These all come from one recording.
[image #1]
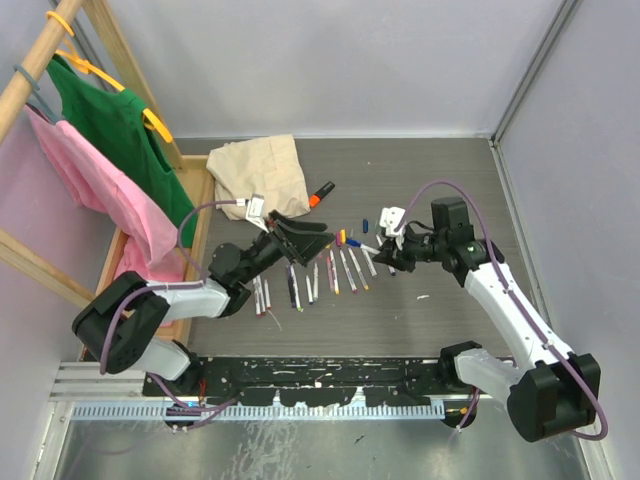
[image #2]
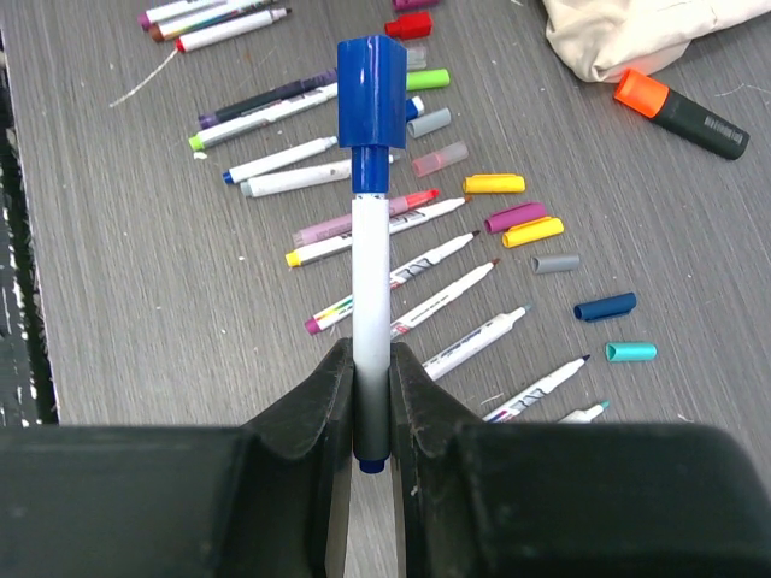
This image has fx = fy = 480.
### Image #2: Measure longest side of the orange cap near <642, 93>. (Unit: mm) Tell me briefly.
Somewhere around 36 millimeters.

